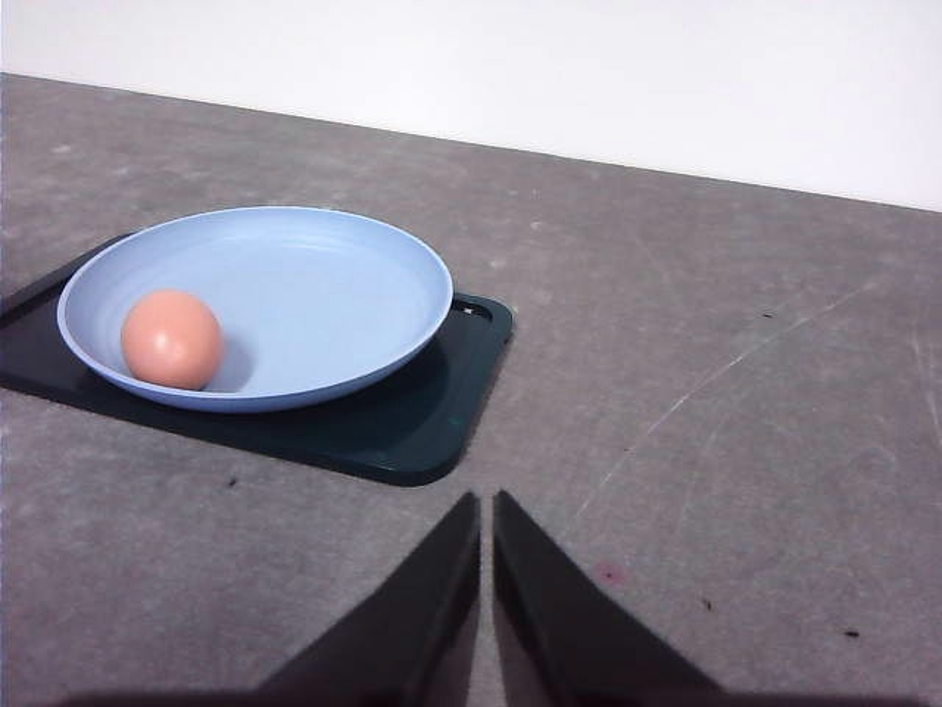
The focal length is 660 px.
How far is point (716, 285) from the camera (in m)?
0.476
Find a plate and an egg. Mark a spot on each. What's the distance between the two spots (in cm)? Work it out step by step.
Plate: at (326, 298), depth ~ 39.3 cm
Egg: at (171, 335), depth ~ 29.4 cm
Gap across the image ~ 5.0 cm
Depth gap = 39.3 - 29.4 = 9.9 cm
Total distance = sqrt(gap across the image**2 + depth gap**2) = sqrt(5.0**2 + 9.9**2) = 11.1 cm
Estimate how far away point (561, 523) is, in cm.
27.7
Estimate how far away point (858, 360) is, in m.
0.407
